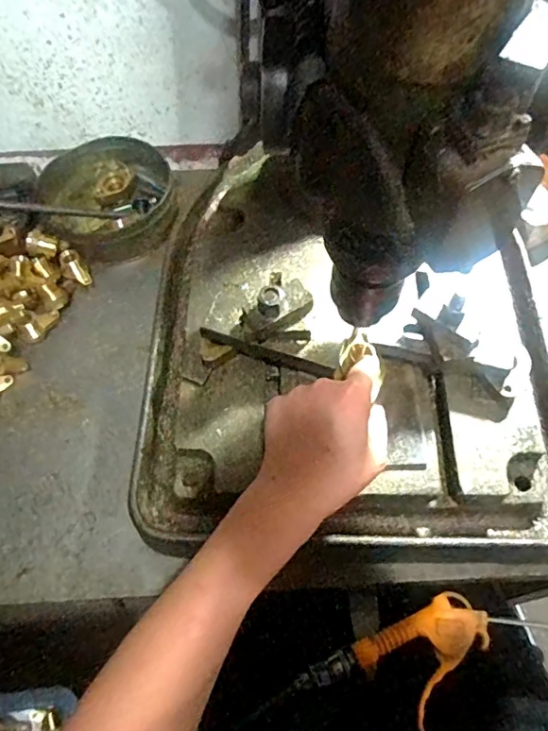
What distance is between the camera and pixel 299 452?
0.342m

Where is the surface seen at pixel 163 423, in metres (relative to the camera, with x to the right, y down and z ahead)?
(-0.101, 0.053, 0.491)

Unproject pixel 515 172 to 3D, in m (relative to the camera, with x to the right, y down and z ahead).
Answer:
(0.096, -0.077, 0.214)

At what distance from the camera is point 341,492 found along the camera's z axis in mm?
336

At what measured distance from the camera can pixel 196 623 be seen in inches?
11.87

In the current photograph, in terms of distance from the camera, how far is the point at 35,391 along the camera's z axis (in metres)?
0.550

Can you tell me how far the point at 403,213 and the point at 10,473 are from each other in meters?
0.439

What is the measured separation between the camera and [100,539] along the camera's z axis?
0.478 meters

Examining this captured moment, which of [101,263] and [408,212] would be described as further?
[101,263]

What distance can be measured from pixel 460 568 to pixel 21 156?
139.0 cm

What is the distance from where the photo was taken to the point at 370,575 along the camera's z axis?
460mm

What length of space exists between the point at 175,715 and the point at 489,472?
0.283 metres

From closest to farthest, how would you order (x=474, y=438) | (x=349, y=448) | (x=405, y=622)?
(x=349, y=448)
(x=474, y=438)
(x=405, y=622)

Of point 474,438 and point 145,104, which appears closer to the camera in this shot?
point 474,438

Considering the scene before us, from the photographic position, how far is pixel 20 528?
0.485 meters

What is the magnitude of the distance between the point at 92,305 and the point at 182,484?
259mm

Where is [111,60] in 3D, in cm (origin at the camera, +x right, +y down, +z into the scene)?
(-33.5, -63.1, 111.1)

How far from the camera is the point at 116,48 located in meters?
1.096

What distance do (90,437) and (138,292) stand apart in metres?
0.174

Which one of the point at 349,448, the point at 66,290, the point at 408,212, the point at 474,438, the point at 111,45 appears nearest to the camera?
the point at 408,212

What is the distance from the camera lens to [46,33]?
105.7cm

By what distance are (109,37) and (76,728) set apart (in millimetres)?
1182

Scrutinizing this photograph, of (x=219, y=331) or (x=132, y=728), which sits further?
(x=219, y=331)
